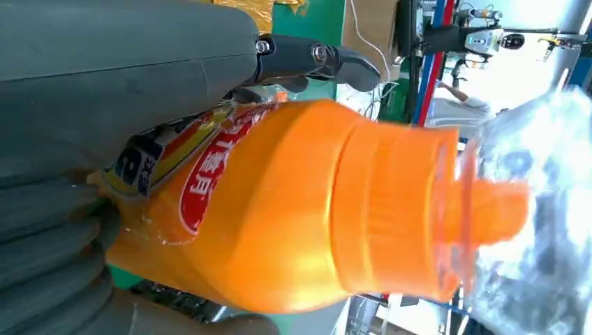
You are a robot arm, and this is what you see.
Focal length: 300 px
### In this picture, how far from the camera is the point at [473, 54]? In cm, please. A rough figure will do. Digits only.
345

